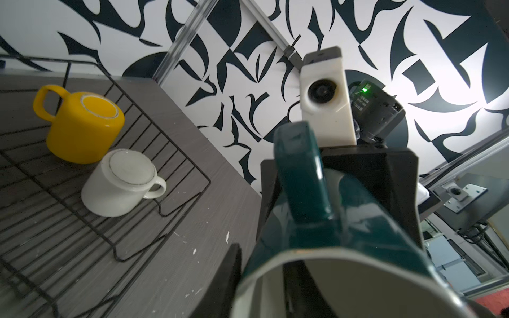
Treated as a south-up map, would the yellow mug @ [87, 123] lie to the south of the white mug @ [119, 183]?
Yes
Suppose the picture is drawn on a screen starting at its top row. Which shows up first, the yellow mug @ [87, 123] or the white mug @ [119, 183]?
The yellow mug
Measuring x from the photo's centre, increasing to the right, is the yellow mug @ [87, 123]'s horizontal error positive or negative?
Negative
